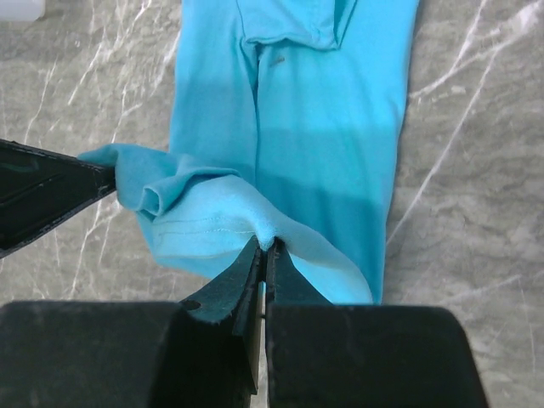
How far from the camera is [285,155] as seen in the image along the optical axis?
10.59 inches

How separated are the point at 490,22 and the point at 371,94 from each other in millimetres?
87

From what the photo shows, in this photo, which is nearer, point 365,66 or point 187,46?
point 365,66

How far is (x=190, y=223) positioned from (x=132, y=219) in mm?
214

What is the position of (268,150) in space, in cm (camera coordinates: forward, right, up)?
(27.5, -0.9, 4.3)

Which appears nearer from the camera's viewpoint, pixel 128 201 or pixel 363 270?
pixel 128 201

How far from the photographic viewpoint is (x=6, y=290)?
0.462m

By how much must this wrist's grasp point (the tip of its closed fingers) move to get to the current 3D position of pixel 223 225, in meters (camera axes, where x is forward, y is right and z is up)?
(0.013, -0.022, 0.007)

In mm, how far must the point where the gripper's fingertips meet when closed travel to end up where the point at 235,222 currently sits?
19

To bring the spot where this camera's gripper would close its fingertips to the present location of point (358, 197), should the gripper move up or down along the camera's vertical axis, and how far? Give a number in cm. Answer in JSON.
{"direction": "up", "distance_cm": 2.2}

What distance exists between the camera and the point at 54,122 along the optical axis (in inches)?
15.29

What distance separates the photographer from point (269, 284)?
9.0 cm

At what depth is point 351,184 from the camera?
25.2 cm

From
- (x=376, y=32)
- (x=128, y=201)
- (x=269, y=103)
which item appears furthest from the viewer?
(x=269, y=103)

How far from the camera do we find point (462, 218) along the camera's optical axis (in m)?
0.236

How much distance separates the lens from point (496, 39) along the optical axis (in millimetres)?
217

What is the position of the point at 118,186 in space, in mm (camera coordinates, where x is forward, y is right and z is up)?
(217, -105, 10)

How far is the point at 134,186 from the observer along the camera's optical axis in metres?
0.210

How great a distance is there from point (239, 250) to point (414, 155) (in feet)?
0.507

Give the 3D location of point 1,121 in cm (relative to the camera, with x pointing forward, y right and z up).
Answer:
(42.7, -35.9, 10.4)

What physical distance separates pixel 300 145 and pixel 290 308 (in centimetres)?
23.6

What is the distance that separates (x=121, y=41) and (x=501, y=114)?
0.347 meters

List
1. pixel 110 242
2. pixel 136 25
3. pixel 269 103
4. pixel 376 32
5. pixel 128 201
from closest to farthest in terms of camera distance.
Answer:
pixel 128 201
pixel 376 32
pixel 269 103
pixel 136 25
pixel 110 242

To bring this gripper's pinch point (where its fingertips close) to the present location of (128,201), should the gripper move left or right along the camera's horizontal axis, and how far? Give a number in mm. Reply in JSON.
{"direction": "left", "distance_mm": 89}

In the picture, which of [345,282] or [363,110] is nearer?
[345,282]

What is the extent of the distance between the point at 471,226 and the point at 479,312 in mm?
63

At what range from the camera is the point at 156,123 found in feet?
1.084
